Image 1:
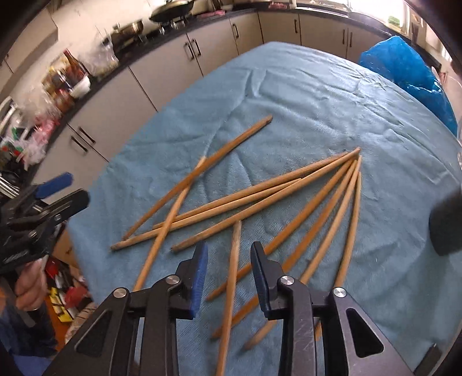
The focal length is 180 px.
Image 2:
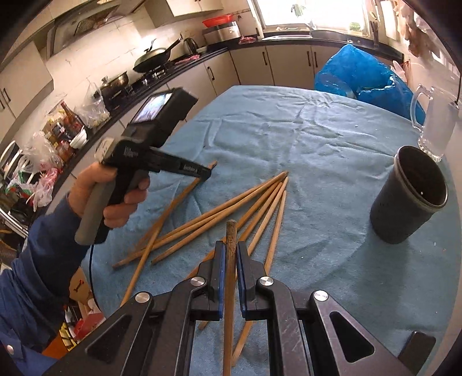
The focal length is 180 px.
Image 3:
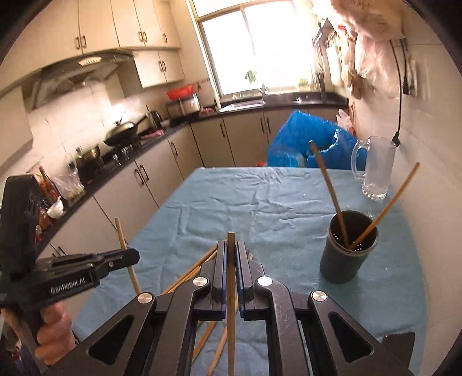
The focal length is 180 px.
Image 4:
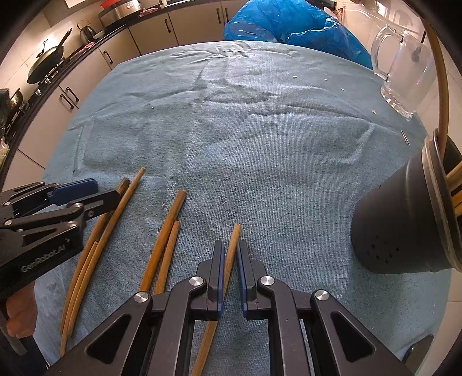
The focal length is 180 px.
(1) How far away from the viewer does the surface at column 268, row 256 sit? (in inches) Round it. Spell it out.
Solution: Five inches
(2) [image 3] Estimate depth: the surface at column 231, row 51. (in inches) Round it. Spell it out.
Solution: Fifty-nine inches
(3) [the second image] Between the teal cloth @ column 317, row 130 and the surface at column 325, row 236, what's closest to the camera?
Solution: The surface at column 325, row 236
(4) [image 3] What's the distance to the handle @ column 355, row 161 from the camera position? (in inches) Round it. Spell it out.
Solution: Fifteen inches
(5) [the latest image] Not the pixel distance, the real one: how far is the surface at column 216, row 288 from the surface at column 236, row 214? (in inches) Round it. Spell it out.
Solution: Three inches
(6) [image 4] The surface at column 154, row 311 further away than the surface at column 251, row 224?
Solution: Nope
